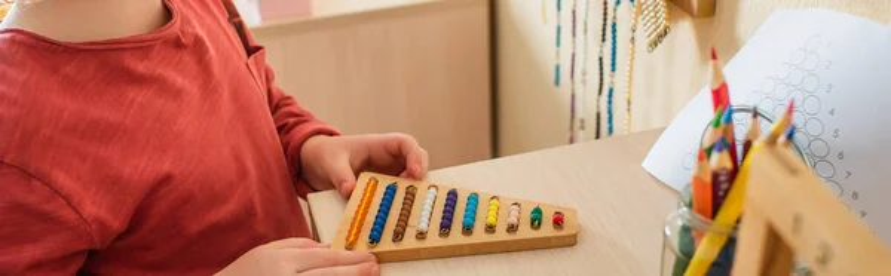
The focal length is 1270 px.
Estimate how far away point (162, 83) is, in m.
1.10
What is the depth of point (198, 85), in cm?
114.4
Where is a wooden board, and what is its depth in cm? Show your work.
Location: (456, 235)
Edge pixels: (340, 223), (578, 229)
Span in pixels = √((578 − 340)² + (229 − 223)²) = 238 px
Real span ≈ 18.0 cm
Distance = focal length × real span / span in pixels = 1270 × 18.0 / 238 = 96.1 cm
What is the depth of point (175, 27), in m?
1.13
